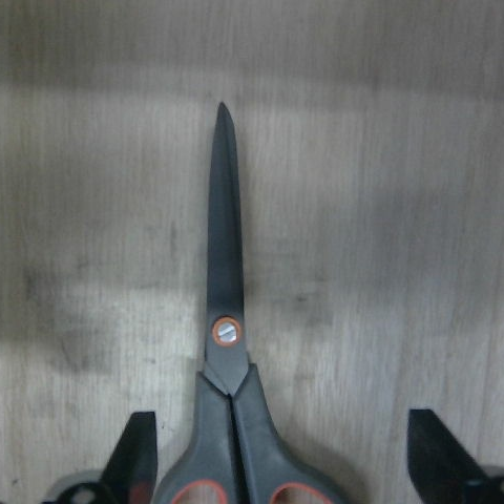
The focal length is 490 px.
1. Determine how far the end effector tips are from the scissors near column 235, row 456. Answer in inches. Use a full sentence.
From the end effector fingertips to the scissors near column 235, row 456 it is 1.3 in.
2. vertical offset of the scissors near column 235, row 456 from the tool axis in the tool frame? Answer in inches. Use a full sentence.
The up/down move of the end effector in its own frame that lines it up with the scissors near column 235, row 456 is 0.8 in down.
